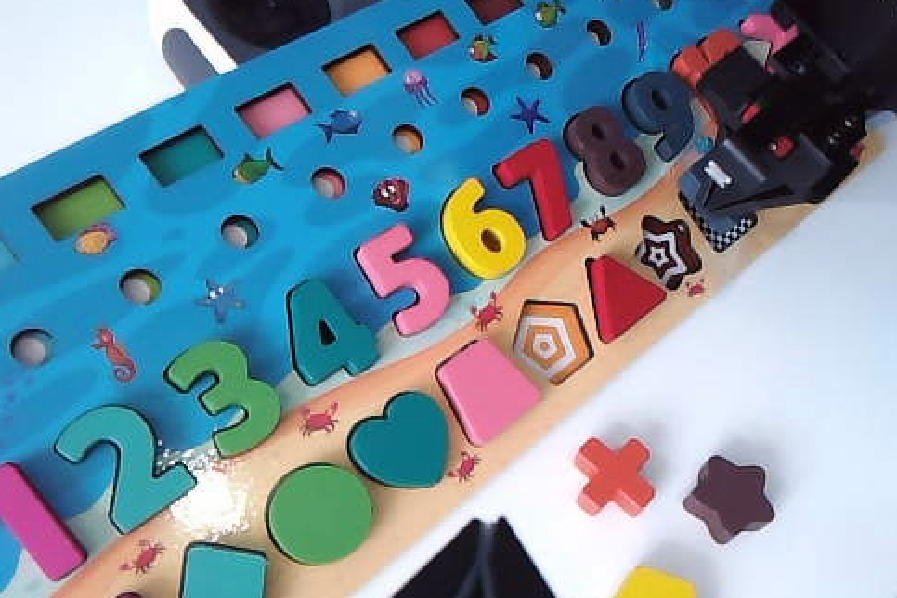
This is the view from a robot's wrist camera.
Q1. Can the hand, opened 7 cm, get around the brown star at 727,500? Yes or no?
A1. yes

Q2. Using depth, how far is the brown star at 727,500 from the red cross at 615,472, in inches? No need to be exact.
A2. 2 in

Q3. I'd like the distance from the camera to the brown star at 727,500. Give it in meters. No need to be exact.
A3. 0.32 m

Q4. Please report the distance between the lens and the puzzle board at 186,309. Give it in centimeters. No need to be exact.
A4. 29 cm

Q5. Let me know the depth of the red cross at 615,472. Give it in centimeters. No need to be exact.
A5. 32 cm

